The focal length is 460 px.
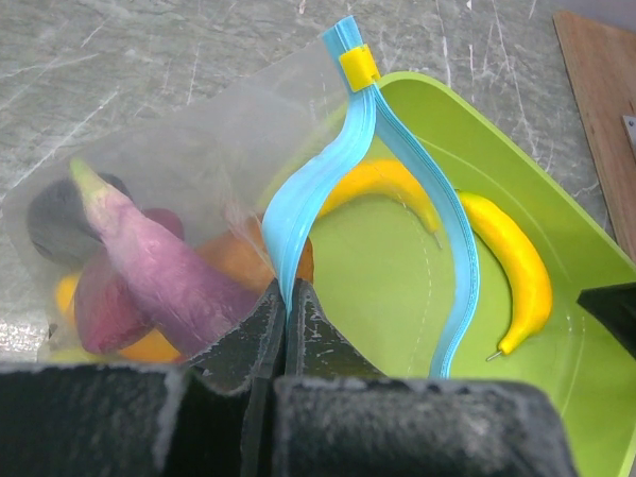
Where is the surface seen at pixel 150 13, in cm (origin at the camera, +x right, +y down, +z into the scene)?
(-15.8, -21.2, 42.5)

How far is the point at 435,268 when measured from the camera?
0.447 m

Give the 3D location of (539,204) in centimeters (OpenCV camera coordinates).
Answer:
(21.9, -3.4, 45.2)

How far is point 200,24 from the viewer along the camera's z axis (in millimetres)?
442

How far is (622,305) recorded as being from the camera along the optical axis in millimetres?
338

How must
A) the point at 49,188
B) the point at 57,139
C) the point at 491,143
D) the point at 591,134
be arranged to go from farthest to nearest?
the point at 591,134, the point at 491,143, the point at 57,139, the point at 49,188

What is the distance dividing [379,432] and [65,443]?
0.021 meters

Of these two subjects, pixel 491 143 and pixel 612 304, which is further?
pixel 491 143

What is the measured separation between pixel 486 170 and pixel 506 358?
0.185 metres

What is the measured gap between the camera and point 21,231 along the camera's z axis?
0.323m

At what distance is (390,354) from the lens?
0.402m

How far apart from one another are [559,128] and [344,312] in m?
0.409

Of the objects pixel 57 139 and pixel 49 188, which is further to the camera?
pixel 57 139

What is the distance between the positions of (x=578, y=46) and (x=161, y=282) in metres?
0.705

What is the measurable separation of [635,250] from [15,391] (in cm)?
66.3

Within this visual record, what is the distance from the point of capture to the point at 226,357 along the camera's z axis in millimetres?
83

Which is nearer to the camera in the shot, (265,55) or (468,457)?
(468,457)

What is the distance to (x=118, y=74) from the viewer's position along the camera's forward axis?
0.394 m

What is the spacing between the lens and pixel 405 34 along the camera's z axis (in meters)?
0.545

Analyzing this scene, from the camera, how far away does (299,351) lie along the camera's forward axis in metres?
0.087

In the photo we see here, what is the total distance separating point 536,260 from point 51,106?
1.501 feet

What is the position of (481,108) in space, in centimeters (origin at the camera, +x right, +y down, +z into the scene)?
(19.7, -15.7, 55.2)

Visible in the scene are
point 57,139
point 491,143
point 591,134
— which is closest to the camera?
point 57,139
